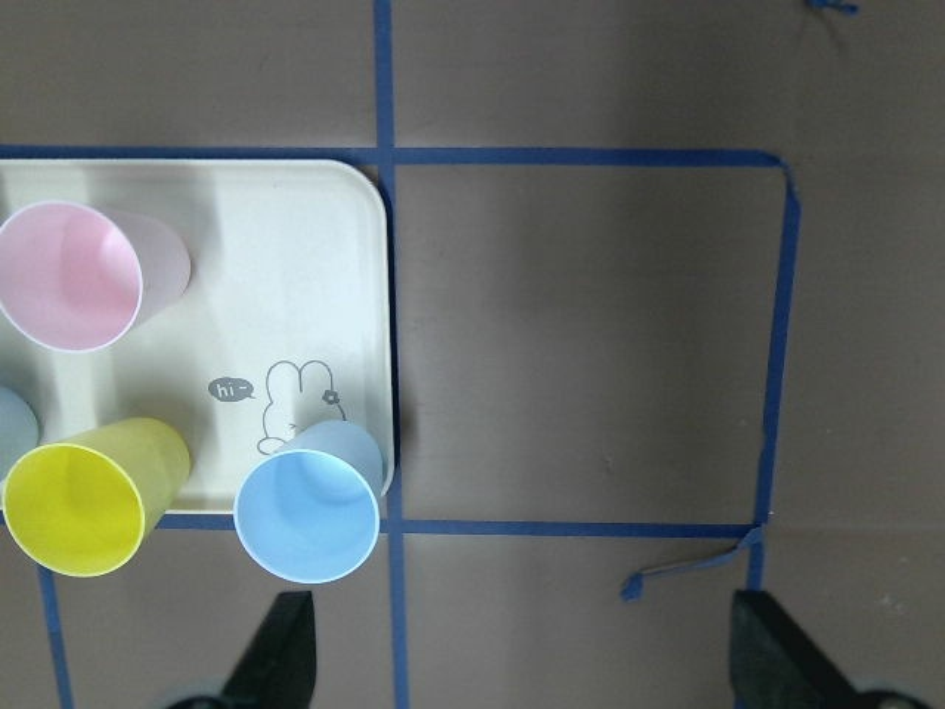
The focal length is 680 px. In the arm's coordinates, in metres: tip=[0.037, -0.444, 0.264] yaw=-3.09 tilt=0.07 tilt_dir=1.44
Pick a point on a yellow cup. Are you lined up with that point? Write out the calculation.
Yellow cup: at (86, 495)
Where the gripper would land: (504, 370)
Gap right in the picture: about -0.251 m
Gap up in the picture: about -0.064 m
Picture right, in the arm's axes = (cos(yaw), sin(yaw)) = (cos(-3.09), sin(-3.09)) = (-0.999, -0.052)
Picture up, in the arm's axes = (-sin(yaw), cos(yaw)) = (0.052, -0.999)
Move = gap right * picture right + gap up * picture up = -0.251 * (-0.999, -0.052) + (-0.064) * (0.052, -0.999) = (0.247, 0.077) m
Goal = tip + move = (0.037, -0.444) + (0.247, 0.077) = (0.284, -0.367) m
Distance to move = sqrt(0.247^2 + 0.077^2) = 0.259 m
Lined up (within 0.02 m)? 0.259 >= 0.02, so no
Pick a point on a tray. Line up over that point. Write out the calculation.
Tray: at (273, 343)
Where the gripper would land: (504, 370)
Gap right in the picture: about -0.143 m
Gap up in the picture: about 0.019 m
Picture right, in the arm's axes = (cos(yaw), sin(yaw)) = (cos(-3.09), sin(-3.09)) = (-0.999, -0.052)
Picture up, in the arm's axes = (-sin(yaw), cos(yaw)) = (0.052, -0.999)
Move = gap right * picture right + gap up * picture up = -0.143 * (-0.999, -0.052) + 0.019 * (0.052, -0.999) = (0.144, -0.012) m
Goal = tip + move = (0.037, -0.444) + (0.144, -0.012) = (0.181, -0.456) m
Distance to move = sqrt(0.144^2 + (-0.012)^2) = 0.144 m
Already lined up (within 0.02 m)? 0.144 >= 0.02, so no
